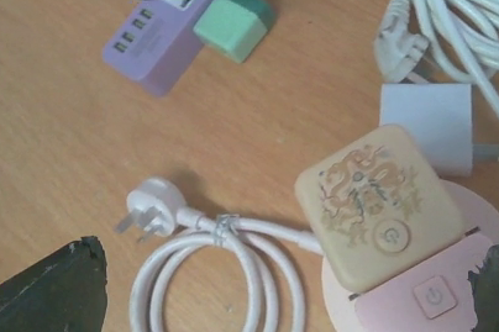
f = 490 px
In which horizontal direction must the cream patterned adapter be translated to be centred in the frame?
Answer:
left
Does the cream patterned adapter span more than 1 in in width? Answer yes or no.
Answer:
yes
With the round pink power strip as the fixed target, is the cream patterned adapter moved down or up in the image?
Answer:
down
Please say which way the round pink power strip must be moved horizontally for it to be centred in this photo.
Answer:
left
